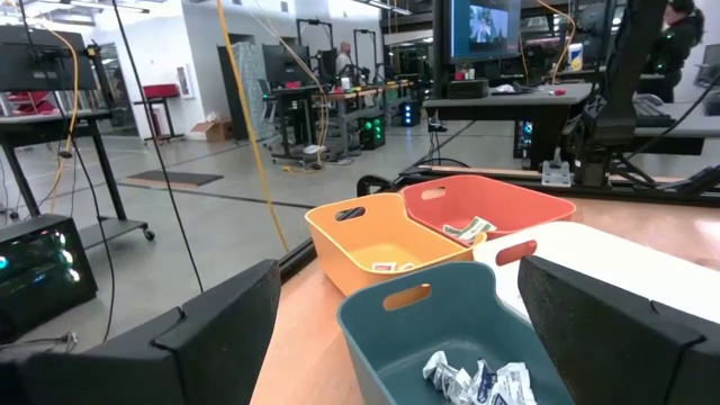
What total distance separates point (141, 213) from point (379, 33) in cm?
346.2

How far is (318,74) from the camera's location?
390.8 centimetres

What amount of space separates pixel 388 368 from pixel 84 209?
123.68 inches

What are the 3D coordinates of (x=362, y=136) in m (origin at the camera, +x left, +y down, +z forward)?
(0.003, -0.768, 4.015)

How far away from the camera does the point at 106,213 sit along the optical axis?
8.462ft

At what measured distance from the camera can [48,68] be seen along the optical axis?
1280 mm

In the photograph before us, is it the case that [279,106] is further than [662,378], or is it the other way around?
[279,106]

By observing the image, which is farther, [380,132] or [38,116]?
[380,132]

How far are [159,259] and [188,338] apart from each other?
2.31 m

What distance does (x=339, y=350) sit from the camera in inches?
14.06

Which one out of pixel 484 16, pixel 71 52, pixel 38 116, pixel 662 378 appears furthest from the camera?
pixel 38 116

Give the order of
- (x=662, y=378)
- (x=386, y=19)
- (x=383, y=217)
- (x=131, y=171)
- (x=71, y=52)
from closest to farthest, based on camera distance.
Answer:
(x=662, y=378) → (x=383, y=217) → (x=71, y=52) → (x=131, y=171) → (x=386, y=19)

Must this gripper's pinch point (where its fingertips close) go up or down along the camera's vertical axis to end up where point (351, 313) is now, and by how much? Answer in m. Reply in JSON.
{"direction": "down", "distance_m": 0.067}

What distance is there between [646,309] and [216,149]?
16.588 ft

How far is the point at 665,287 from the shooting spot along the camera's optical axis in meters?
0.30

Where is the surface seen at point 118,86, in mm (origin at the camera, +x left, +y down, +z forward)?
(2914, -1436, 4297)

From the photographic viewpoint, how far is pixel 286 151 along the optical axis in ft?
12.38

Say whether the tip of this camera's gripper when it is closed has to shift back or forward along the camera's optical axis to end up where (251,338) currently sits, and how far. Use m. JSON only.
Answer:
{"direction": "back", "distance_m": 0.023}

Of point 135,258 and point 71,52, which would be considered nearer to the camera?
point 71,52

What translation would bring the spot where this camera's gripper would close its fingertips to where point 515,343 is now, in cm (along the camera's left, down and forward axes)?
(-11.5, 9.3, 18.7)

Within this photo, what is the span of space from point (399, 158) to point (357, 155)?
19.20 inches

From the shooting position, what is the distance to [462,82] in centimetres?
83.1

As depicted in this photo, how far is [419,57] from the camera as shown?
4.43 metres

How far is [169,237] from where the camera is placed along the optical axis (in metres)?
2.31

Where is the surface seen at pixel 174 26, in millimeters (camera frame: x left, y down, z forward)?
(2327, -2227, 4462)

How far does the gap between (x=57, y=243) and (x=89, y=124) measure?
2.182ft

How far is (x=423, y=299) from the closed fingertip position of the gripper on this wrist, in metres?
0.23
